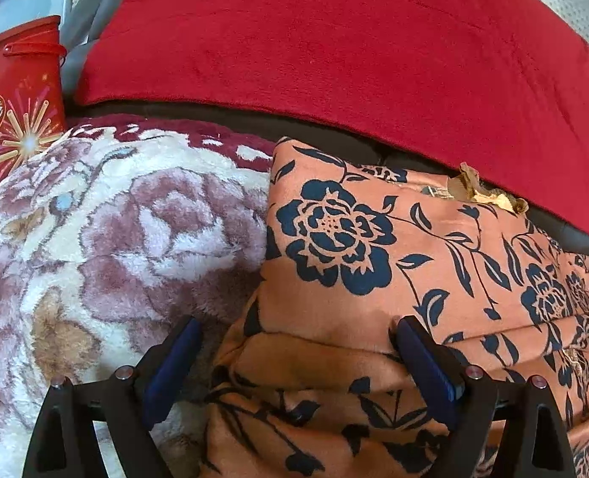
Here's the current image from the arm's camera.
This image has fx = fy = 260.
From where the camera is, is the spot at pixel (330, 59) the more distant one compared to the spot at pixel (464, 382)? Yes
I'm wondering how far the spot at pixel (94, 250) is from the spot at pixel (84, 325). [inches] About 2.1 in
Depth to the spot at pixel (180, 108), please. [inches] About 11.8 in
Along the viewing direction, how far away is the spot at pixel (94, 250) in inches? About 5.0 in
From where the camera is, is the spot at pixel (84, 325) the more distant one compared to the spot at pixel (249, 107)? No
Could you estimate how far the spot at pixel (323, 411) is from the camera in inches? About 3.8 in
